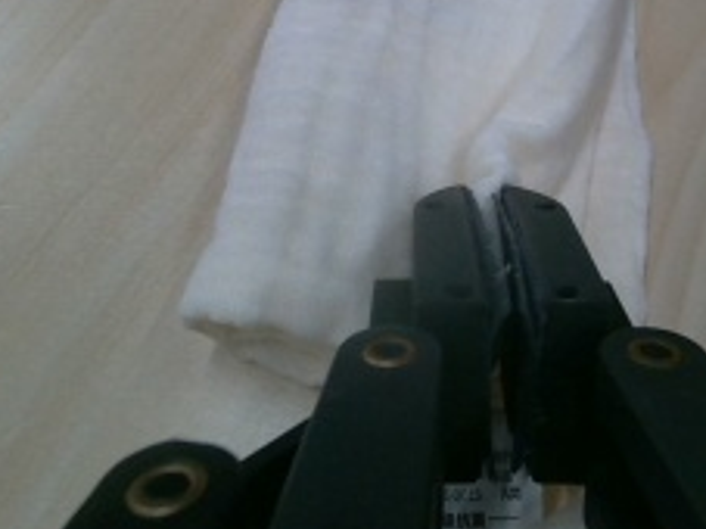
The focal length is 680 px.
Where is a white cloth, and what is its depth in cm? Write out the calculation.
Location: (449, 76)
Opposite edges: (250, 105), (639, 105)
Span in pixels = 639 - 250 = 389 px
True span ≈ 7.6 cm
Distance = focal length · true span / span in pixels = 680 · 7.6 / 389 = 13.3 cm
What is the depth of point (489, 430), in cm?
7.7
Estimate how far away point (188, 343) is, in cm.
11.5
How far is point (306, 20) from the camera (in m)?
0.132
